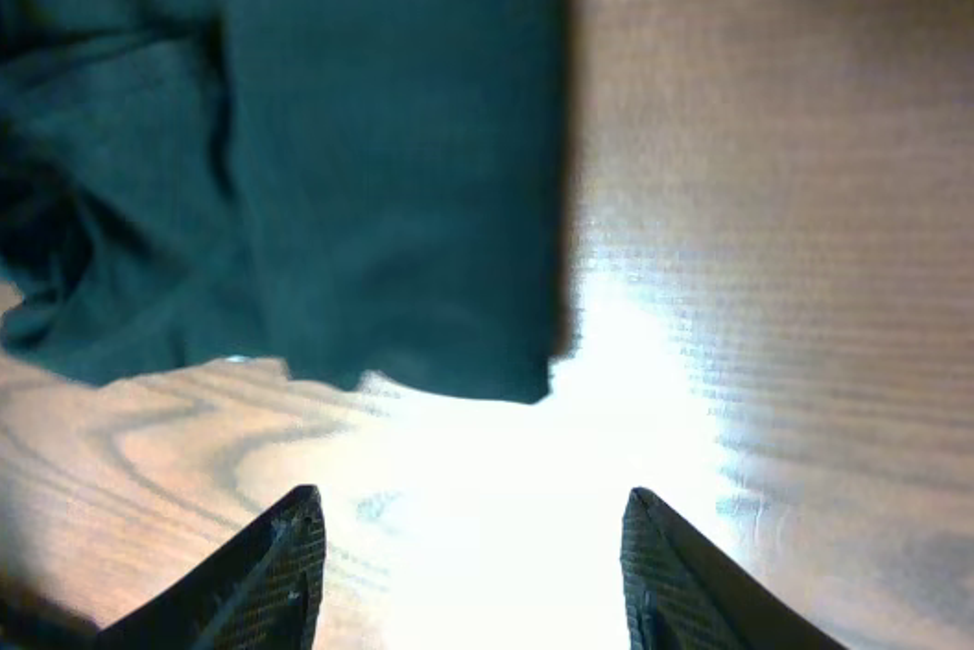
### In its own camera frame, must the tool tip rise or drop to point straight at the black fabric at pixel [297, 135]?
up

### Lateral shift needed to align the end effector with the black fabric at pixel [297, 135] (centimetres)? Use signs: + is right.
-8

### Along the approach vector, what's the offset from the TCP to the black fabric at pixel [297, 135] (centimetres)?
19

